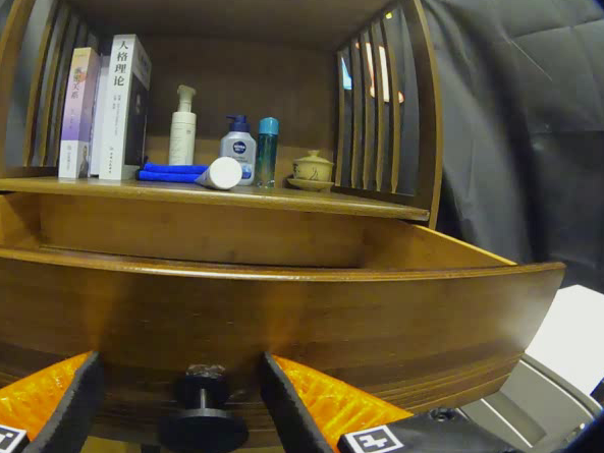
Q1. What is the distance between the camera and the lidded cup seen at 313,169?
(A) 32.9 cm
(B) 59.6 cm
(C) 18.1 cm
A1. B

Q2. Depth check: is the dark knob seen at 203,421 in front of the blue cloth seen at 170,170 from the camera's point of view?
(A) No
(B) Yes
A2. B

Q3. Distance of the blue cloth seen at 170,170 relative to the drawer seen at 196,304?
(A) 39.5 cm
(B) 109.1 cm
(C) 65.6 cm
A3. A

